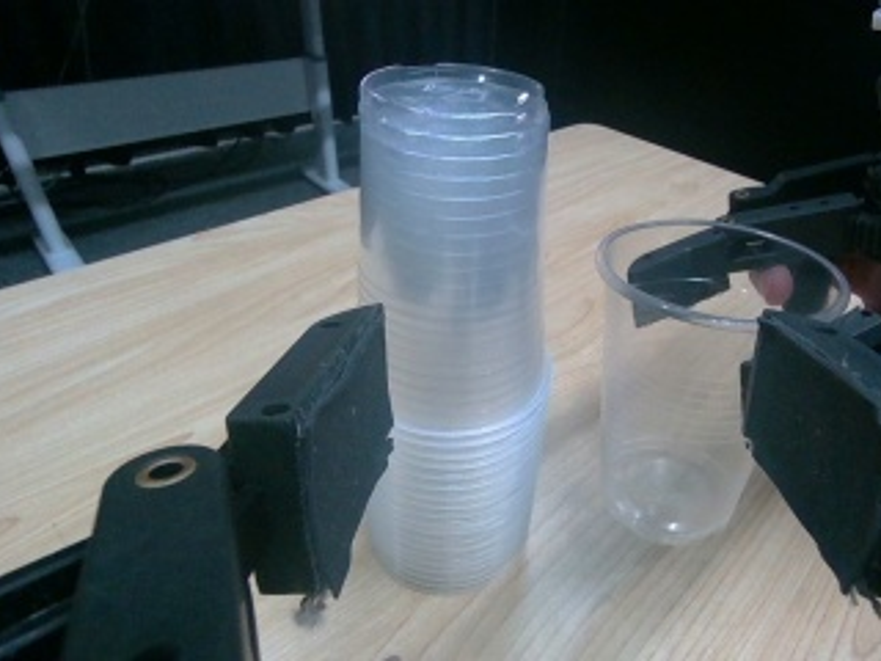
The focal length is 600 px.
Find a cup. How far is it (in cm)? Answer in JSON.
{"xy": [678, 337], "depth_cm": 15.8}
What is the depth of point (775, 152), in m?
1.20
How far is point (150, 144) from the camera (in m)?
1.89
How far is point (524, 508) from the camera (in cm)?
23.4
